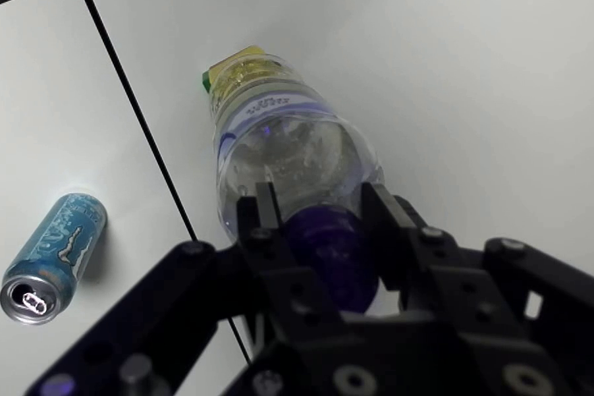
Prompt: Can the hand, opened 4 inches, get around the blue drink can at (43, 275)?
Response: Yep

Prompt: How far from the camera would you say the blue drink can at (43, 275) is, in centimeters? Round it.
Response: I'd estimate 40 centimeters.

